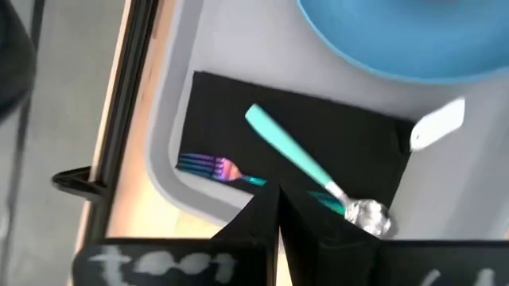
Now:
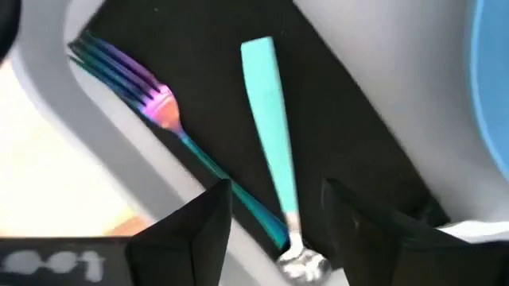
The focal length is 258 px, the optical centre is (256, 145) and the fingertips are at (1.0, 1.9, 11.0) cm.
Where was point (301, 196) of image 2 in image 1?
[326, 168]
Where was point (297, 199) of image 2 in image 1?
[325, 171]
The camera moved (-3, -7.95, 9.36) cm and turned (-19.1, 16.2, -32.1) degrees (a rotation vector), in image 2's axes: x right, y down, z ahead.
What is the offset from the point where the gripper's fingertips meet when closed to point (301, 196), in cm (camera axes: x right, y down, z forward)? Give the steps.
In image 1: (326, 168)
Lens distortion: small
Corrected for the turn = (326, 168) rotated by (19.1, -16.2, 32.1) degrees = (256, 99)
Parallax in y = 99 - 196 = -97 px
Pixels from centre = 99 - 145 = -46 px
Depth = (focal length * move down - pixels from centre * move ahead) / parallax = (258 * (-7.95) - (-46) * 9.36) / (-97) = (-2051.1 - (-430.56)) / (-97) = -1620.54 / (-97) = 16.7 cm
Right of the camera = (x - centre x) * depth / focal length = (301 - 256) * 16.7 / 258 = 2.9 cm
Down from the camera = (y - centre y) * depth / focal length = (196 - 145) * 16.7 / 258 = 3.3 cm
From the fingertips = (right, down, depth) - fingertips = (2.9, 3.3, 16.7) - (1.0, 1.9, 11.0) = (1.9, 1.4, 5.7) cm
Is that point where the fingertips would close? no
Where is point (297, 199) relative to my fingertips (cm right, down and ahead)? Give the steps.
In image 1: (325, 171)
Lens distortion: small
Corrected for the turn = (325, 171) rotated by (19.1, -16.2, 32.1) degrees = (254, 101)
Parallax in y = 101 - 199 = -98 px
Pixels from centre = 101 - 145 = -44 px
Depth = (focal length * move down - pixels from centre * move ahead) / parallax = (258 * (-7.95) - (-44) * 9.36) / (-98) = (-2051.1 - (-411.84)) / (-98) = -1639.26 / (-98) = 16.7 cm
Right of the camera = (x - centre x) * depth / focal length = (297 - 256) * 16.7 / 258 = 2.7 cm
Down from the camera = (y - centre y) * depth / focal length = (199 - 145) * 16.7 / 258 = 3.5 cm
From the fingertips = (right, down, depth) - fingertips = (2.7, 3.5, 16.7) - (1.0, 1.9, 11.0) = (1.7, 1.6, 5.7) cm
Is that point where the fingertips would close? no
